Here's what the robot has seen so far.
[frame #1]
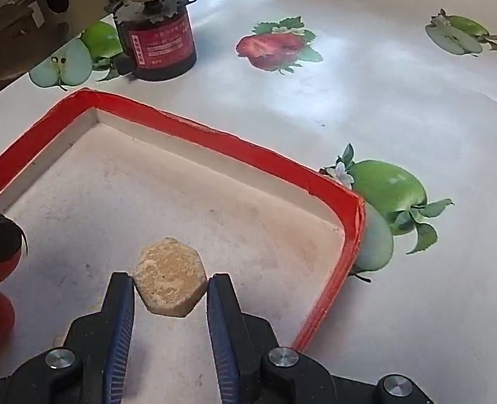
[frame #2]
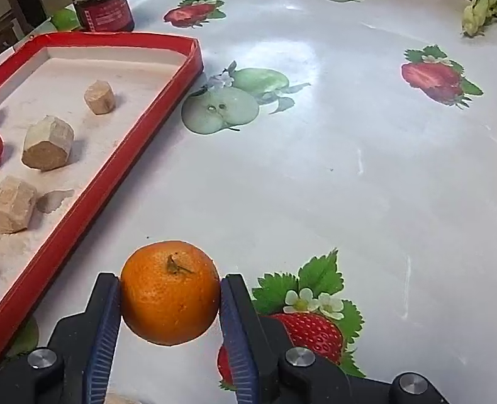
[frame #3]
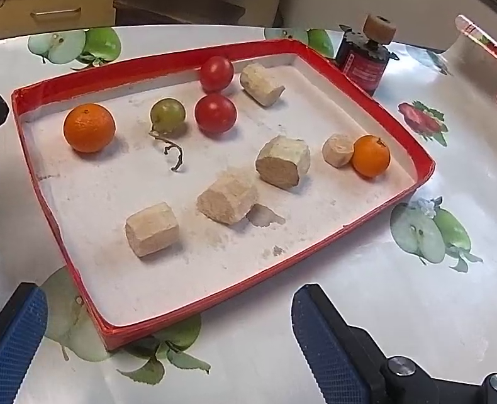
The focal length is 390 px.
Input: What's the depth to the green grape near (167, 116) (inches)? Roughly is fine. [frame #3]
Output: 11
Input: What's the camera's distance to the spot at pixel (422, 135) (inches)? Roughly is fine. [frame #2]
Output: 10
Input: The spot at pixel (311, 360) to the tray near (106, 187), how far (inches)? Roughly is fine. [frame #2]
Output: 7
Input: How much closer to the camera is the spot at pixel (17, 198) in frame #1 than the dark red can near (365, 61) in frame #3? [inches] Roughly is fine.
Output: 6
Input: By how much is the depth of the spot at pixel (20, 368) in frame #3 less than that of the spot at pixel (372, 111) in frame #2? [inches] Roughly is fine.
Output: 7
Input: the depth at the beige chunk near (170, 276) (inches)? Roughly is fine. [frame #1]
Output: 5
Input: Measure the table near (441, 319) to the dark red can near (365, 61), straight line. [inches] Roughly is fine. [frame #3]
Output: 11
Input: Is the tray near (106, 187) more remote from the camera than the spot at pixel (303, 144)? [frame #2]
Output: No
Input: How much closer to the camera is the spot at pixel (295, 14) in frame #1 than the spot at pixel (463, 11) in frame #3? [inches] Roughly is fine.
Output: 33
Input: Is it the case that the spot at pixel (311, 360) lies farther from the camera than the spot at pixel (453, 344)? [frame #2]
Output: No
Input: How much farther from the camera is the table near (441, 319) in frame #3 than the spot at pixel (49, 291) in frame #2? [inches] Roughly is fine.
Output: 2
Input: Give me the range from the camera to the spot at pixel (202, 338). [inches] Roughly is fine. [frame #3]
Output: 8
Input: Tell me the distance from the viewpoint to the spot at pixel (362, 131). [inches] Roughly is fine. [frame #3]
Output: 14
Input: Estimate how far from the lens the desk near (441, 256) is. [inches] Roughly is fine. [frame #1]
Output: 7
